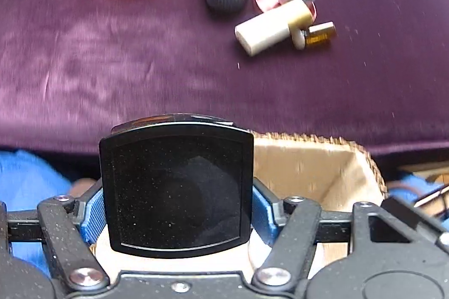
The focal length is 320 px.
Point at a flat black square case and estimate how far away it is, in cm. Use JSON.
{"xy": [176, 189], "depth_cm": 12.0}
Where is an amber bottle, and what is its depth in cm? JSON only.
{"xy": [318, 34], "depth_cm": 31.3}
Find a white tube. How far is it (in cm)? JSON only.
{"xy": [272, 26], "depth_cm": 29.9}
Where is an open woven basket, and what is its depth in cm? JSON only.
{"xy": [327, 167], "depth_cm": 27.8}
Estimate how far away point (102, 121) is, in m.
0.266
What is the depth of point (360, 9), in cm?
37.2
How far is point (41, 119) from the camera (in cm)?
26.3
